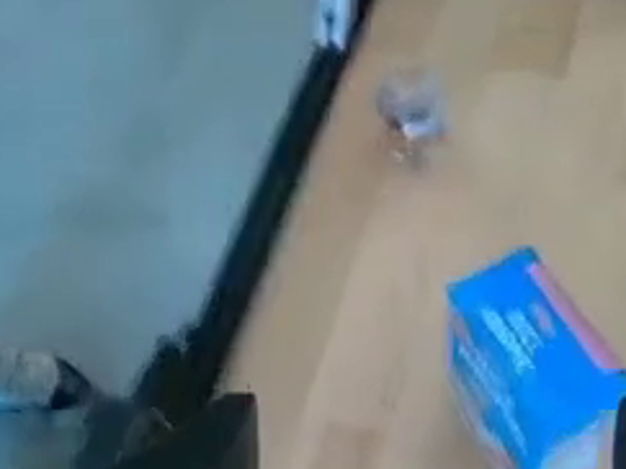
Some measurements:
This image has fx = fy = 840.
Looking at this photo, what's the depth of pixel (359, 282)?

48.6 cm

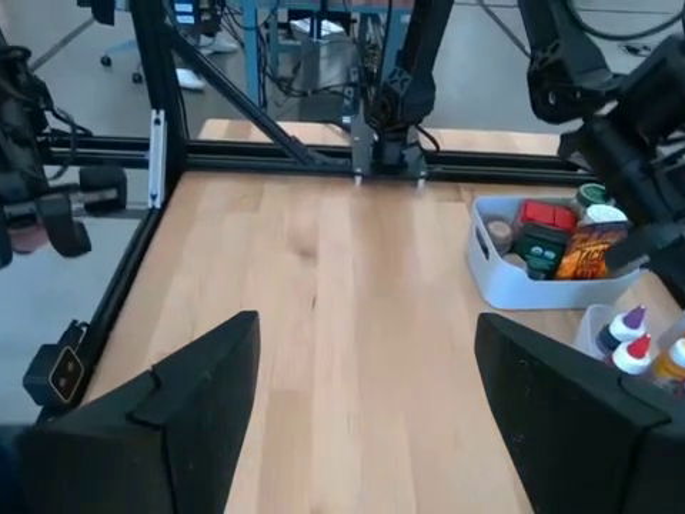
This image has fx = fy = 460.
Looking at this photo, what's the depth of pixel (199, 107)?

273.3 cm

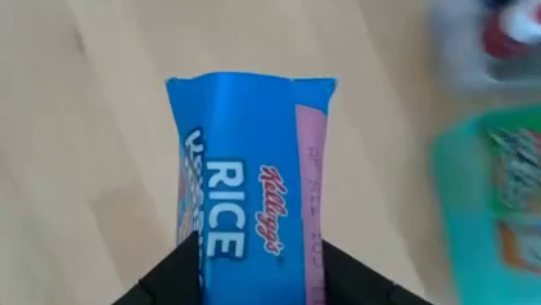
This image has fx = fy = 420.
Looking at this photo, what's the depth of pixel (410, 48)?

40.0 cm

